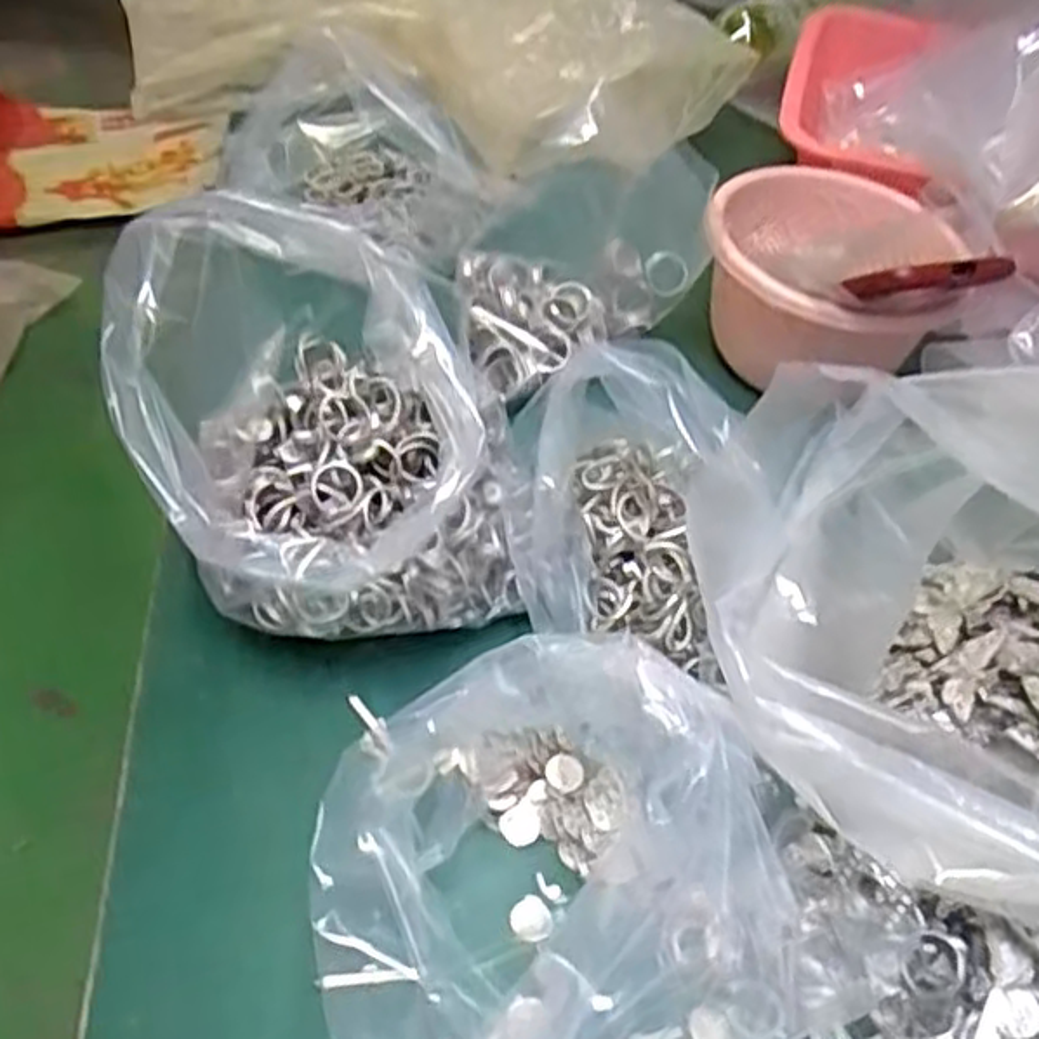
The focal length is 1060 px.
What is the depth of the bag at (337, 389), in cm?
42.6
